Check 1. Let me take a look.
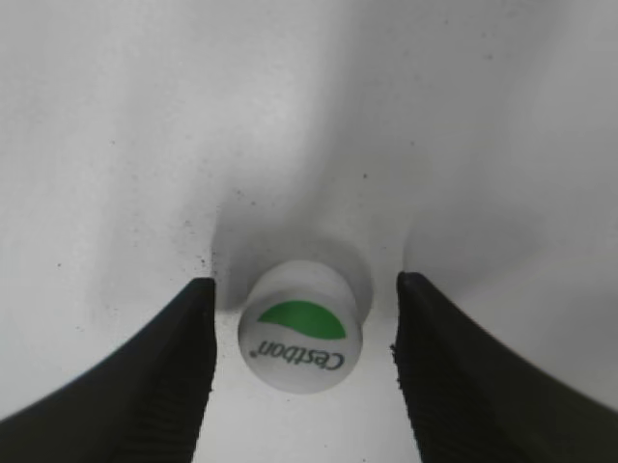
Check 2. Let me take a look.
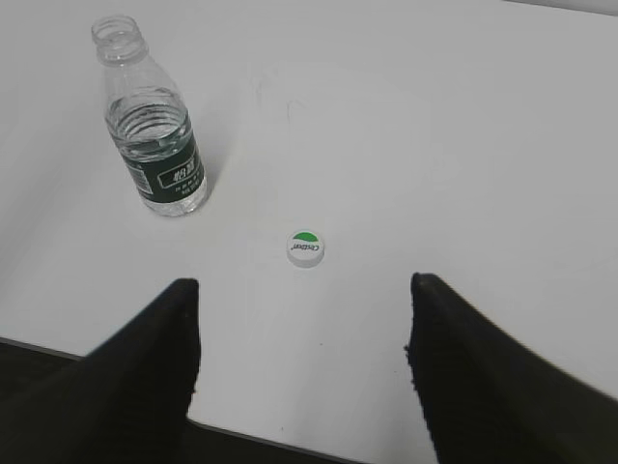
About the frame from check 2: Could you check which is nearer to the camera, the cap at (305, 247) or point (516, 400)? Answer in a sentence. Comparing how far the cap at (305, 247) and point (516, 400) are from the camera, the nearer is point (516, 400).
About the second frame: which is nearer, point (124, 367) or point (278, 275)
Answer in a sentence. In the depth comparison of point (124, 367) and point (278, 275), the closer one is point (124, 367).
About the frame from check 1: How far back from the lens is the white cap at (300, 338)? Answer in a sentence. The white cap at (300, 338) sits 114 mm from the camera.
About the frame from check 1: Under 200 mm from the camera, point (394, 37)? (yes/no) Yes.
